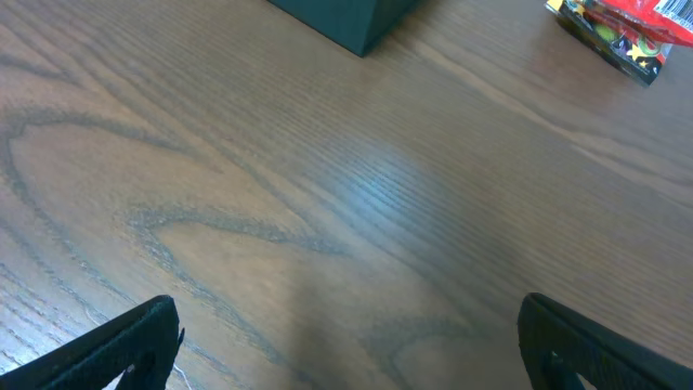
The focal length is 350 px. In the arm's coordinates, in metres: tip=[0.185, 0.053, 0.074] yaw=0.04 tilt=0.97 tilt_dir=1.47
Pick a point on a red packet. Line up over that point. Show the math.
Red packet: at (661, 17)
Spot straight below the gripper: (307, 355)
Gap right in the image: about 0.285 m
Gap up in the image: about 0.268 m
Image right, in the arm's axes = (cos(yaw), sin(yaw)) = (cos(0.04), sin(0.04)) = (0.999, 0.040)
Image up, in the arm's axes = (-sin(yaw), cos(yaw)) = (-0.040, 0.999)
Move = gap right * image right + gap up * image up = 0.285 * (0.999, 0.040) + 0.268 * (-0.040, 0.999) = (0.274, 0.279) m
New position = tip + move = (0.185, 0.053) + (0.274, 0.279) = (0.459, 0.332) m
Distance to move = sqrt(0.274^2 + 0.279^2) = 0.391 m
Lined up before the move (within 0.02 m)? 0.391 >= 0.02, so no
